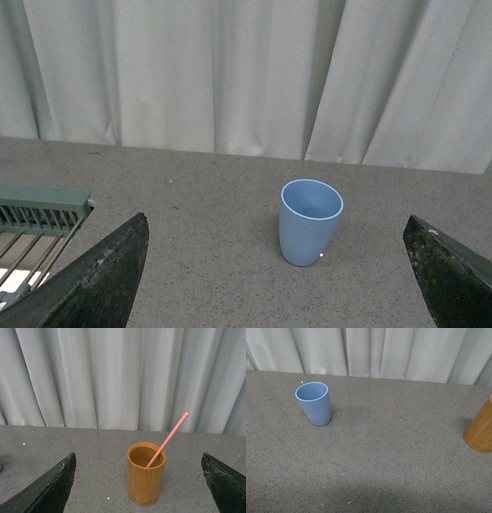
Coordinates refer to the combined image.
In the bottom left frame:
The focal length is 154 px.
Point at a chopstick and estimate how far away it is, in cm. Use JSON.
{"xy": [168, 439], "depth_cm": 31.4}
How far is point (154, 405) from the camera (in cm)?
60.2
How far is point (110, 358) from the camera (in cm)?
51.4
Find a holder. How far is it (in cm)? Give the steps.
Pixel: (146, 476)
Opposite edges: (128, 474), (163, 474)
Size in the image = 163 − 128 = 35 px
Actual size ≈ 7.4 cm
Depth = focal length × actual size / size in the image = 154 × 7.4 / 35 = 32.6 cm
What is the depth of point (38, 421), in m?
0.650
